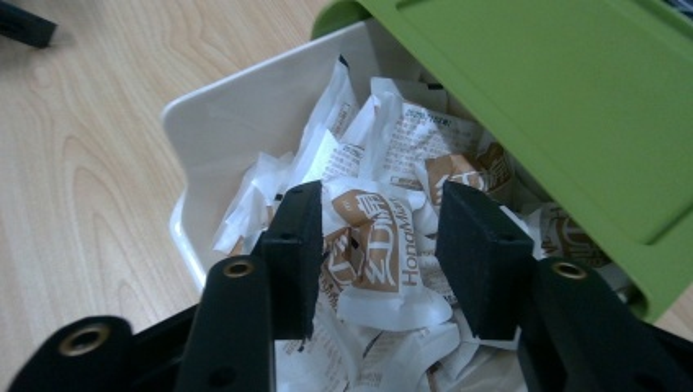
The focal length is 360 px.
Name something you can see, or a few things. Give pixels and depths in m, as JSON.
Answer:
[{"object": "white tray", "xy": [214, 139], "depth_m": 0.148}]

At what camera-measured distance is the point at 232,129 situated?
0.150m

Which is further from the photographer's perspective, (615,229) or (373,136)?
(373,136)

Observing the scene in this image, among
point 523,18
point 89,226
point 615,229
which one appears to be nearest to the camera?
point 615,229

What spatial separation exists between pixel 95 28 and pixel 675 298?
39.4 centimetres

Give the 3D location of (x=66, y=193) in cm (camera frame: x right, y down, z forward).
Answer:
(-17.7, -0.1, 22.4)

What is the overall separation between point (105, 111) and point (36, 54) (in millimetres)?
85

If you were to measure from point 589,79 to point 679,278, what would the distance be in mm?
80

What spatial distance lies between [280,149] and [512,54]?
0.351ft

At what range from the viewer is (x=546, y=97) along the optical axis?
12.8 cm

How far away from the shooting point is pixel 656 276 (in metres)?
0.092

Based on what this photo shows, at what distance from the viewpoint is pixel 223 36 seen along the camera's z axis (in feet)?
0.996

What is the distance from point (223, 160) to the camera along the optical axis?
0.159 meters

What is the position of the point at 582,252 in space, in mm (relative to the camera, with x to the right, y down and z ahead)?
(86, 21, 128)

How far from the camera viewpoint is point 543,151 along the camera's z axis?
4.31 inches

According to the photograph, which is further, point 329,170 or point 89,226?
point 89,226

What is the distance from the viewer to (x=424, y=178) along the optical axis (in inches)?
6.19

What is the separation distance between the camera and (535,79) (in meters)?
0.132
